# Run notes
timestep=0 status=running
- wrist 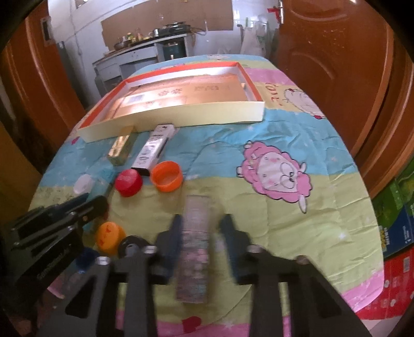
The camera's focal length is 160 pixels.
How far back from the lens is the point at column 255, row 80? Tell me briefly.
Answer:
Maybe 11.8 inches.
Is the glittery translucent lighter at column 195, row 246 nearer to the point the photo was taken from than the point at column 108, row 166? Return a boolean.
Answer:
true
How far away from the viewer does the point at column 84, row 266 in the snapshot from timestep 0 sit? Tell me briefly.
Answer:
That's 3.5 inches.
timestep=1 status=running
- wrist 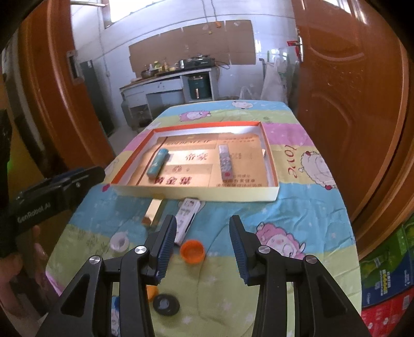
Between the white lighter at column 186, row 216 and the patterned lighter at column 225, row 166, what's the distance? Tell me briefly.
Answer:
4.4 inches or so.
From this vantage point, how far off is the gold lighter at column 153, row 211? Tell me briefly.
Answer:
Looks like 9.2 inches.
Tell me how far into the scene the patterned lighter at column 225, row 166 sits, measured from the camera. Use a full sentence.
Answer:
The patterned lighter at column 225, row 166 sits about 10.9 inches away.
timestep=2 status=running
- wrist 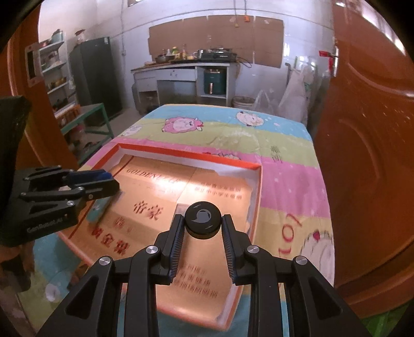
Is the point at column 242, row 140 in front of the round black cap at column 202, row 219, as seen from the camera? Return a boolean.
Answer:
false
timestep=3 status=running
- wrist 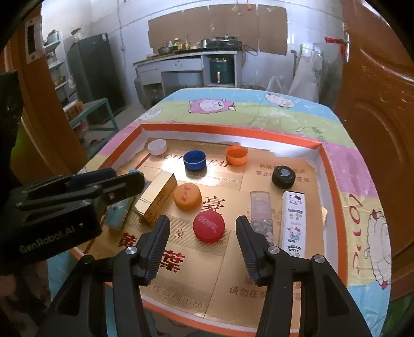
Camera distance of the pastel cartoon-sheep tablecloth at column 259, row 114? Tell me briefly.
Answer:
Roughly 12.4 inches.
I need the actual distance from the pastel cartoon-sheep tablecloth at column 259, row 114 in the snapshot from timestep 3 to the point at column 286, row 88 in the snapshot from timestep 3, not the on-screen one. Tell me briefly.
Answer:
Roughly 62.2 inches in a straight line.
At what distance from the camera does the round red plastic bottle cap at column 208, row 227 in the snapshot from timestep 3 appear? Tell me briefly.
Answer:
5.4 inches.
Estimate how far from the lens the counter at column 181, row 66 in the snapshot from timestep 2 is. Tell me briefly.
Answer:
51.7 inches, roughly.
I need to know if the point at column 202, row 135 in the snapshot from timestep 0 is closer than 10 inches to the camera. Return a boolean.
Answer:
true
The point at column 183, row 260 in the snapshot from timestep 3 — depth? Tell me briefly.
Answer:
Looks like 5.2 inches.
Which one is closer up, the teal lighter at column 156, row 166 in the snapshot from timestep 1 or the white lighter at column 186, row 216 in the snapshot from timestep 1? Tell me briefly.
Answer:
Should be the white lighter.
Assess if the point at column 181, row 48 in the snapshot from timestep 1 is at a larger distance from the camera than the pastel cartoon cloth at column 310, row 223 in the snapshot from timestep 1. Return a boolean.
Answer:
true
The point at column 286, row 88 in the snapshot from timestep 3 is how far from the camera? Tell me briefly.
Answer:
I'd say 55.1 inches.
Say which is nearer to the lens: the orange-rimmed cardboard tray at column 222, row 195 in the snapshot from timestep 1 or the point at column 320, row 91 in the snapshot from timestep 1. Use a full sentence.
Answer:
Pretty sure it's the orange-rimmed cardboard tray at column 222, row 195 in the snapshot from timestep 1.
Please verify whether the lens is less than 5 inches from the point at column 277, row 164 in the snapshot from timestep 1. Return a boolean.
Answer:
false
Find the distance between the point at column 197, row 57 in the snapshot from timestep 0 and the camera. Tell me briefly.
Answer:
It's roughly 20.4 inches from the lens.
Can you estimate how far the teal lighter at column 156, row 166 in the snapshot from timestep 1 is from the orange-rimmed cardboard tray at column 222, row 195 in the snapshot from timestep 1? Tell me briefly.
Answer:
That's roughly 6.3 inches.
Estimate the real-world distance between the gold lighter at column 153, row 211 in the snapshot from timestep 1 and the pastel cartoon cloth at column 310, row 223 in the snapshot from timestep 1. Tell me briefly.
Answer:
They're about 9.4 inches apart.
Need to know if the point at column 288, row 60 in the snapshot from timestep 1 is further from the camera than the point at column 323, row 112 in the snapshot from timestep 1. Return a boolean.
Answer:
true
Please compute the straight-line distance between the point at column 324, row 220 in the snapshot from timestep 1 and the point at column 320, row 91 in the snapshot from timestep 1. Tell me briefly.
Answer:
I'd say 29.4 inches.
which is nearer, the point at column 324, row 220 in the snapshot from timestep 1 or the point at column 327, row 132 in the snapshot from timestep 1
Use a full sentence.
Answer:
The point at column 324, row 220 in the snapshot from timestep 1 is closer to the camera.
